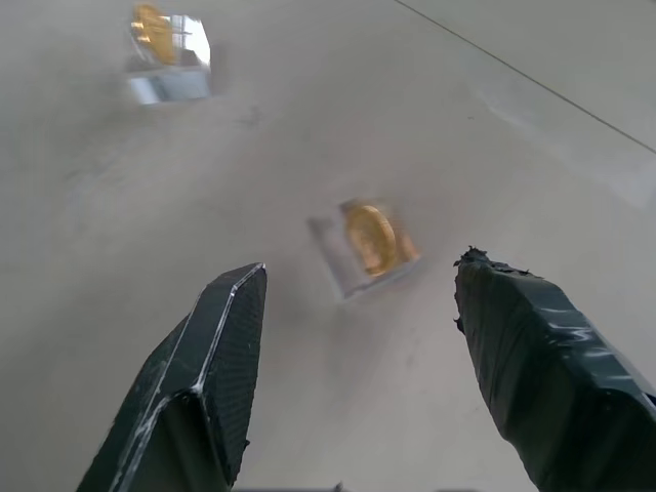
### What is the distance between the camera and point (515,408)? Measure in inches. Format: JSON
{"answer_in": 2.8}

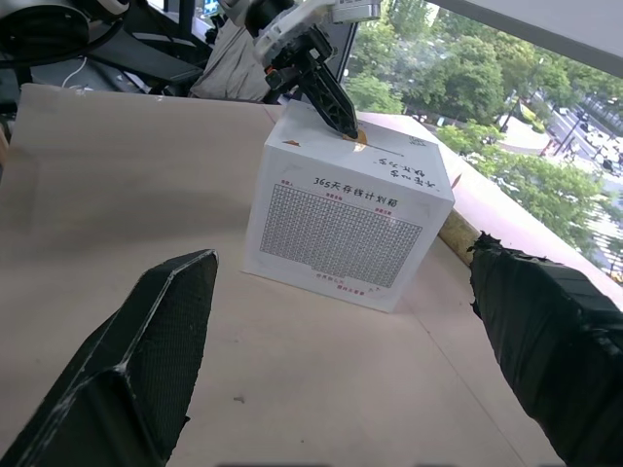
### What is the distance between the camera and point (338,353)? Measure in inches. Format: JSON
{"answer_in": 13.4}

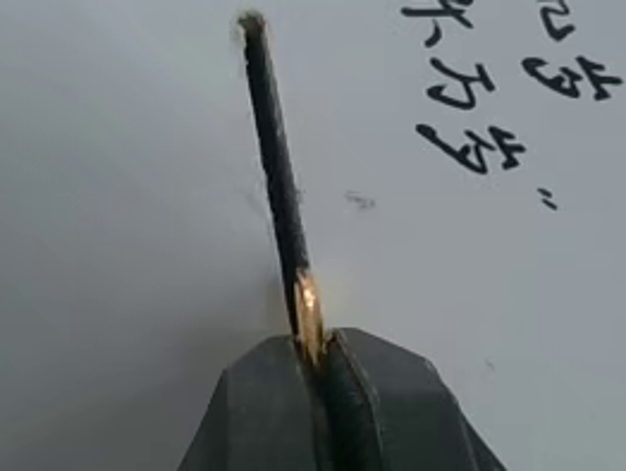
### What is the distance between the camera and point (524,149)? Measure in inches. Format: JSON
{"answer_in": 5.3}

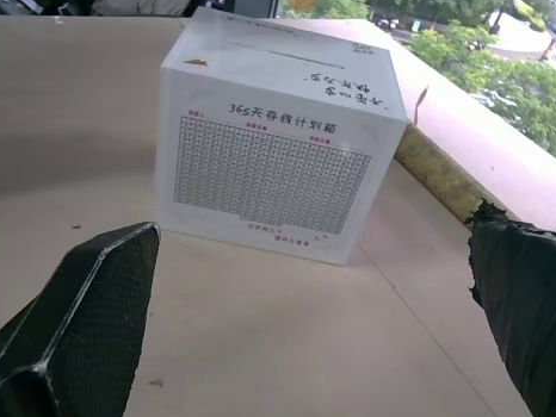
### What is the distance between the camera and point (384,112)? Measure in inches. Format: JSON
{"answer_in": 11.7}

